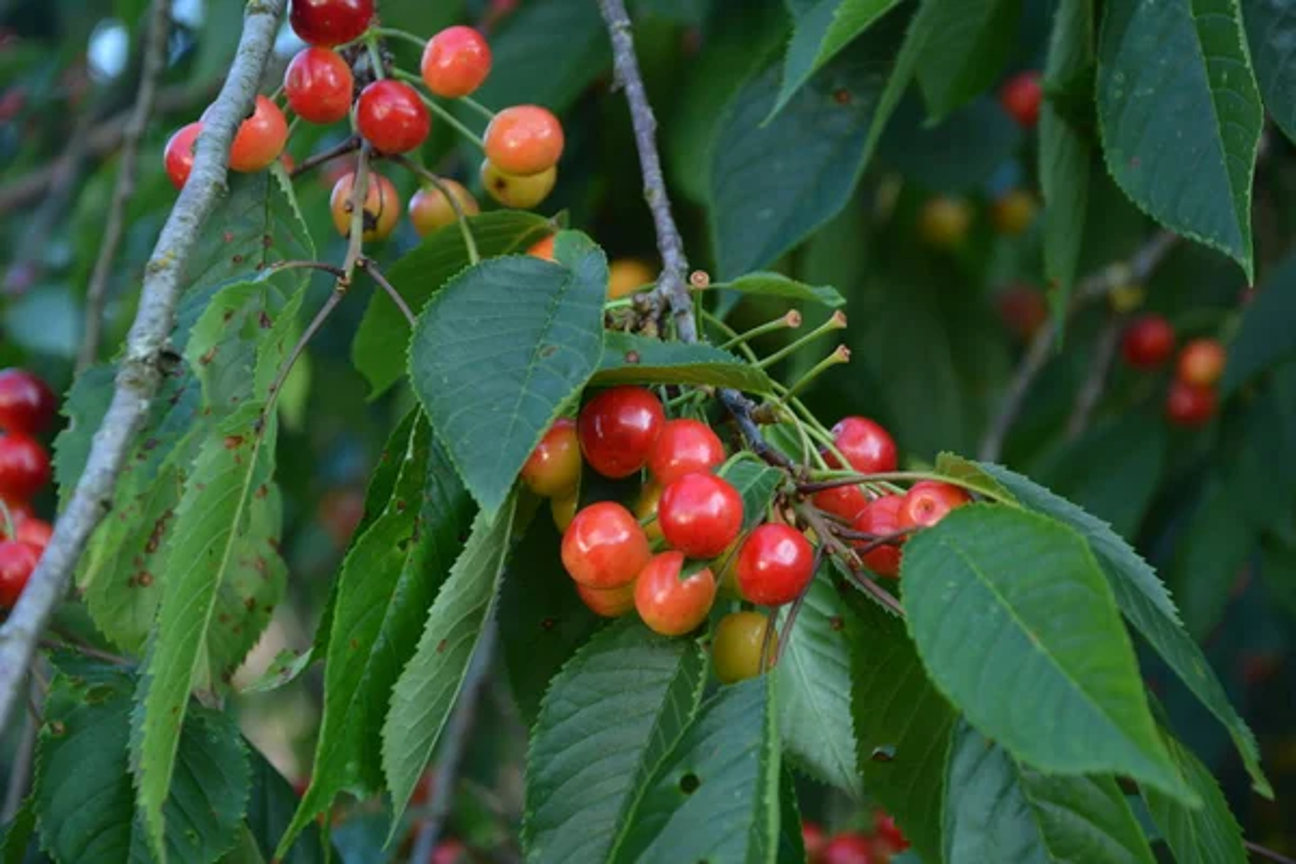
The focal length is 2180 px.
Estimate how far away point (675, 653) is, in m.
0.448
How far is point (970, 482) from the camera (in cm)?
43.2
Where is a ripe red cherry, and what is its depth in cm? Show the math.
Location: (621, 430)
Opposite edges: (597, 469), (644, 389)
Apparent size = sqrt((644 - 597)^2 + (469 - 389)^2) = 93 px
Physical size ≈ 1.9 cm
Depth = focal length * physical size / apparent size = 2180 * 1.9 / 93 = 44.5 cm
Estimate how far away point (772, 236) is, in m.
0.601
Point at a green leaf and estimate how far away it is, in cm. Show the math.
Location: (381, 618)
Opposite edges: (277, 856), (424, 420)
Apparent size = sqrt((424 - 277)^2 + (856 - 420)^2) = 460 px
Physical size ≈ 9.3 cm
Depth = focal length * physical size / apparent size = 2180 * 9.3 / 460 = 44.1 cm
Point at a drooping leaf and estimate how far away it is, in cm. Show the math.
Location: (1145, 610)
Opposite edges: (986, 463), (1271, 791)
Apparent size = sqrt((1271 - 986)^2 + (791 - 463)^2) = 435 px
Physical size ≈ 8.6 cm
Depth = focal length * physical size / apparent size = 2180 * 8.6 / 435 = 43.1 cm
